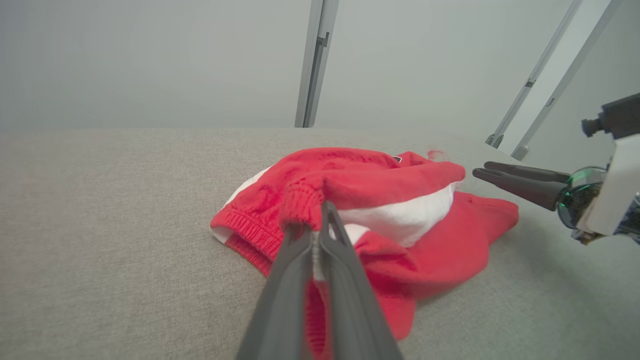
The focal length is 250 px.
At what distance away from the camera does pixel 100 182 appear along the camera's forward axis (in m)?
0.23

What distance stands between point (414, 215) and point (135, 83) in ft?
2.06

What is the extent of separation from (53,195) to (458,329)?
0.35m

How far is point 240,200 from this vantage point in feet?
0.66

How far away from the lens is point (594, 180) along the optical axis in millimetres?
209

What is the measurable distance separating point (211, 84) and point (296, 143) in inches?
13.67

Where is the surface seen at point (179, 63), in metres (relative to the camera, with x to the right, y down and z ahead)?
(-0.309, -0.244, 0.536)

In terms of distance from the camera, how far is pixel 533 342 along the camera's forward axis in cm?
18.6

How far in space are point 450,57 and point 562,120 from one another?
1.880 ft

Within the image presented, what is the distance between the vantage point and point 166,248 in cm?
18.3

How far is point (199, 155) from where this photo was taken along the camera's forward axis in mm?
300

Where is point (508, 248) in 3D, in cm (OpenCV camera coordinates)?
(20.6, 8.1, 26.4)

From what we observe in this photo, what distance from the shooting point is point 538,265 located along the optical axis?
25.4 centimetres

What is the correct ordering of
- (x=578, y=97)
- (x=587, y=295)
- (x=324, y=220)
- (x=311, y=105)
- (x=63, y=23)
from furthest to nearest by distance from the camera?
(x=578, y=97) > (x=311, y=105) > (x=63, y=23) > (x=587, y=295) > (x=324, y=220)

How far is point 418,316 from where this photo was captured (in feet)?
0.60

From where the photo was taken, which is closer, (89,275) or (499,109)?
(89,275)

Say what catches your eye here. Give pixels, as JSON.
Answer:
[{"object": "garment", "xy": [369, 200]}]

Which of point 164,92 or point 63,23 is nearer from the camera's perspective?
point 63,23
